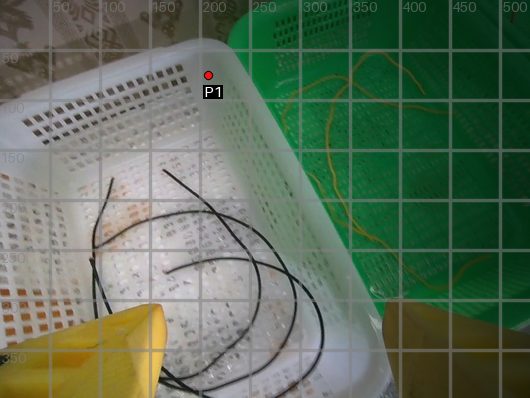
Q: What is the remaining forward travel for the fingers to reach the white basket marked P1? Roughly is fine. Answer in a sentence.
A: The approach depth from the fingertips to the white basket marked P1 is about 288 millimeters.
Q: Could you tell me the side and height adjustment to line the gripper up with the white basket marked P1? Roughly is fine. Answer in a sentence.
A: To face the white basket marked P1 head-on, the hand should translate 65 millimeters to the left and 42 millimeters up.
